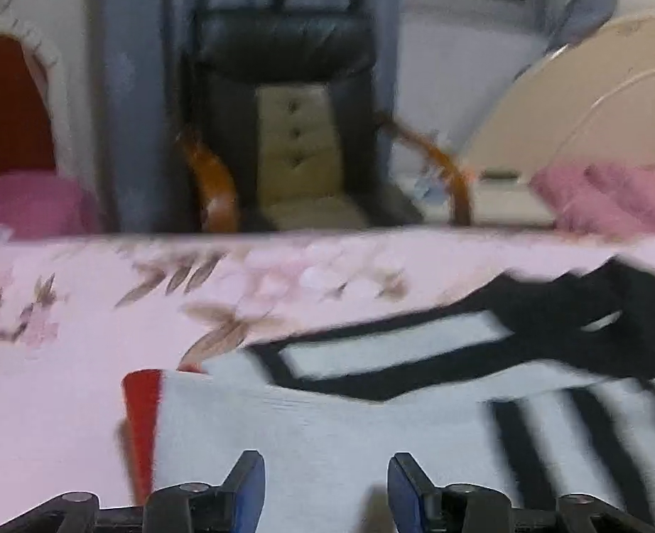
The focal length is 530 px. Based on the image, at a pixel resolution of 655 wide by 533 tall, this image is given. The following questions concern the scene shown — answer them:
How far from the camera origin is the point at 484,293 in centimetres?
26.9

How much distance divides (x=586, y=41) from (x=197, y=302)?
5.351ft

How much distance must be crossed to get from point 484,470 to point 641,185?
1637mm

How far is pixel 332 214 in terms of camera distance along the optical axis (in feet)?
3.88

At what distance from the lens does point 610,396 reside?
191 mm

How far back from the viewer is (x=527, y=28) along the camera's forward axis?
4.903 feet

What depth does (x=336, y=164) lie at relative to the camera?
1246mm

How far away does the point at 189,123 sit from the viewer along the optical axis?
117.8 centimetres

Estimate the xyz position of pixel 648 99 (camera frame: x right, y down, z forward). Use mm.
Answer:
(1093, -615, 1525)

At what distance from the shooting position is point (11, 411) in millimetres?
184

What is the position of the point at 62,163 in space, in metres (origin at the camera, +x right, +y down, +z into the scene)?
(-0.715, -0.300, 1.298)

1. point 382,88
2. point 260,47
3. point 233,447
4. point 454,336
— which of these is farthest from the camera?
point 382,88

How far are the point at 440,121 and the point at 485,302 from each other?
140.3cm

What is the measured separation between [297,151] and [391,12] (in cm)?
45.8

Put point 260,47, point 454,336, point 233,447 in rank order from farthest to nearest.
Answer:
point 260,47 > point 454,336 > point 233,447

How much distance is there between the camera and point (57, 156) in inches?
50.45

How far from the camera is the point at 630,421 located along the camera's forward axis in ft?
0.58

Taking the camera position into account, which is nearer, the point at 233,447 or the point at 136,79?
the point at 233,447

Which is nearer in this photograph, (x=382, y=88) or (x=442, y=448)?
(x=442, y=448)

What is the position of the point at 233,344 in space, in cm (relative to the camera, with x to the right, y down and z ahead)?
(-4.2, 3.4, 23.1)

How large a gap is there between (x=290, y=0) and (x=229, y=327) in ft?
3.88

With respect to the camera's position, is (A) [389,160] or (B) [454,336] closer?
(B) [454,336]

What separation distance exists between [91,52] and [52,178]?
35.2 centimetres
